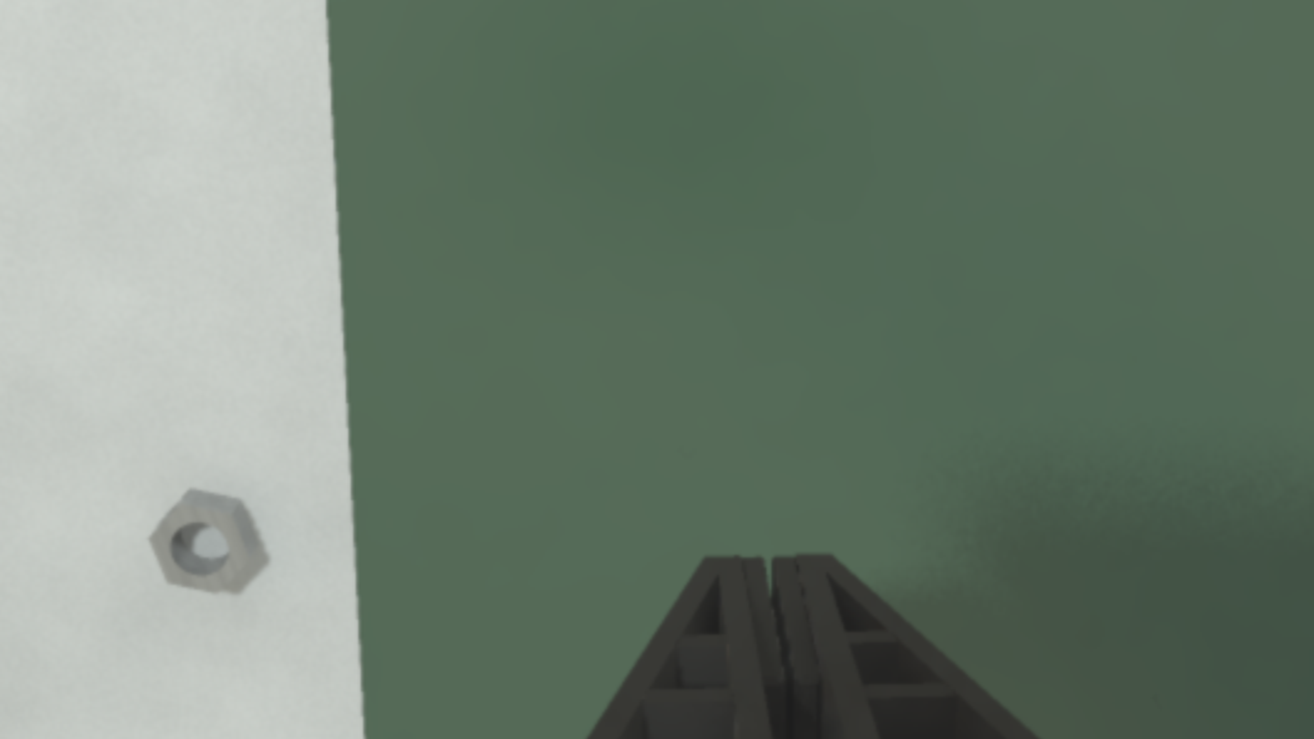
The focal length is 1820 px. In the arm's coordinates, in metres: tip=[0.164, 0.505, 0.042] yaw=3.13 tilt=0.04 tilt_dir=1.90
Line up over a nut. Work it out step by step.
Nut: at (185, 561)
Going straight down, the gripper lands at: (717, 340)
Offset right in the image ≈ -0.080 m
Offset up in the image ≈ -0.031 m
Image right, in the arm's axes = (cos(yaw), sin(yaw)) = (cos(3.13), sin(3.13)) = (-1.000, 0.012)
Image up, in the arm's axes = (-sin(yaw), cos(yaw)) = (-0.012, -1.000)
Move = offset right × image right + offset up × image up = -0.080 × (-1.000, 0.012) + (-0.031) × (-0.012, -1.000) = (0.080, 0.030) m
Goal = tip + move = (0.164, 0.505) + (0.080, 0.030) = (0.244, 0.535) m
Length of the move = √(0.080² + 0.030²) = 0.085 m
Lined up before the move (within 0.02 m)? 0.085 ≥ 0.02, so no
